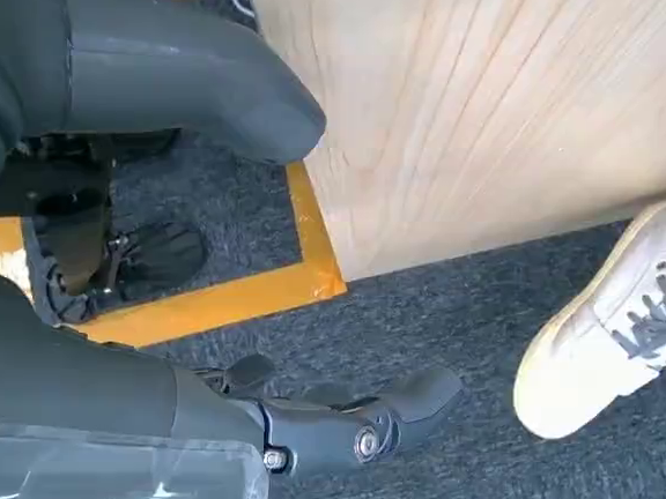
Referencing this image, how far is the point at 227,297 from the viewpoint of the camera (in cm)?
76.8

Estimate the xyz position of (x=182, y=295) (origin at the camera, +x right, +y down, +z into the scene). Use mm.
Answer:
(-236, 72, 777)

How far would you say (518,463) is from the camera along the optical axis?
2.197 feet

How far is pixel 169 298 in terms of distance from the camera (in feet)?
2.554

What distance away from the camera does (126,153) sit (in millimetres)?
809

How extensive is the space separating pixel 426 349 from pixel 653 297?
1.098 ft

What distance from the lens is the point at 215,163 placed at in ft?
2.649

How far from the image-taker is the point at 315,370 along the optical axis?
0.729m

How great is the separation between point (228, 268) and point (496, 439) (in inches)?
18.17

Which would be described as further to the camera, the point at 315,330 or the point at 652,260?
the point at 315,330

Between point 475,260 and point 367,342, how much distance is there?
0.652 ft

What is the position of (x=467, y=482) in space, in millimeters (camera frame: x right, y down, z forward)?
(183, 318, 673)

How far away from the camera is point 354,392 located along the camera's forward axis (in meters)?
0.715

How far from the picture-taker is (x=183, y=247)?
2.570 ft

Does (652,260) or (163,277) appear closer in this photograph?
(652,260)

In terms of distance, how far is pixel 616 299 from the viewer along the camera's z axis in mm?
450

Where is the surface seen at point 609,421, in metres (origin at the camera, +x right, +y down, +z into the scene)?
(0.374, 0.232, 0.668)

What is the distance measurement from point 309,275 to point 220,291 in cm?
14.1

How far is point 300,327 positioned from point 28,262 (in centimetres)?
46.7

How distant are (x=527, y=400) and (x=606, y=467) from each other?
0.938 feet

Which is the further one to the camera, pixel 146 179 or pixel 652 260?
pixel 146 179
